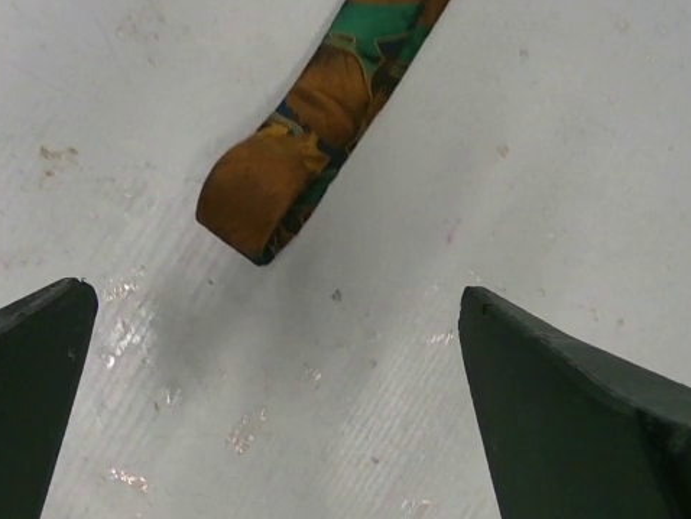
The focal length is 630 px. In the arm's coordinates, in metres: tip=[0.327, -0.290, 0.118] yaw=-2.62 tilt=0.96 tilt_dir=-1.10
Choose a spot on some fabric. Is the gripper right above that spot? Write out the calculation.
Fabric: pixel (273, 174)
Going straight down, the gripper lands at: (266, 286)
Error right in the picture ~ 0.002 m
Error up in the picture ~ 0.044 m
Picture right, in the arm's axes = (cos(yaw), sin(yaw)) = (cos(-2.62), sin(-2.62)) = (-0.867, -0.498)
Picture up, in the arm's axes = (-sin(yaw), cos(yaw)) = (0.498, -0.867)
Move = error right * picture right + error up * picture up = 0.002 * (-0.867, -0.498) + 0.044 * (0.498, -0.867) = (0.020, -0.039) m
Target = tip + move = (0.327, -0.290) + (0.020, -0.039) = (0.347, -0.329) m
Distance to move = sqrt(0.020**2 + (-0.039)**2) = 0.044 m
Lined up (within 0.02 m)? 0.044 >= 0.02, so no
